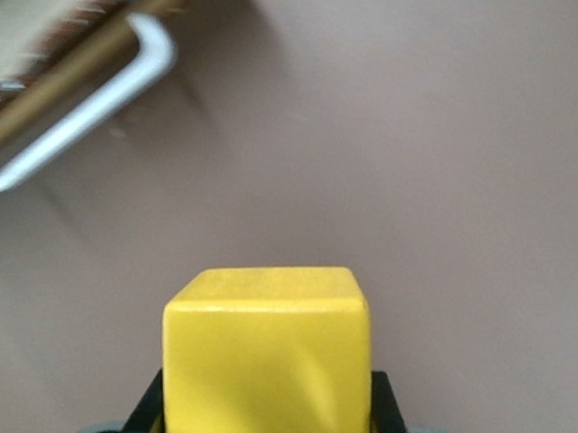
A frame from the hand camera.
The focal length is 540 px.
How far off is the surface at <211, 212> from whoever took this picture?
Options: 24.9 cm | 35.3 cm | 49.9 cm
49.9 cm
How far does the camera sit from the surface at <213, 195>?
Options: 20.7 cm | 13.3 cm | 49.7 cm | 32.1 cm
49.7 cm
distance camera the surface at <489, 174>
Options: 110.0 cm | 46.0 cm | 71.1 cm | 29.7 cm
46.0 cm
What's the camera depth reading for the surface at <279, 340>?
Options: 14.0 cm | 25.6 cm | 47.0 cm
14.0 cm
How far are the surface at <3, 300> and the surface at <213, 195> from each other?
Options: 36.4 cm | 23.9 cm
23.9 cm
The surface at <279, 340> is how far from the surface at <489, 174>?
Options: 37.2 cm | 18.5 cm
37.2 cm
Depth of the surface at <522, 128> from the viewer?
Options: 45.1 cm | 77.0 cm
45.1 cm
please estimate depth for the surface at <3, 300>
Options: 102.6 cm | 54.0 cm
54.0 cm
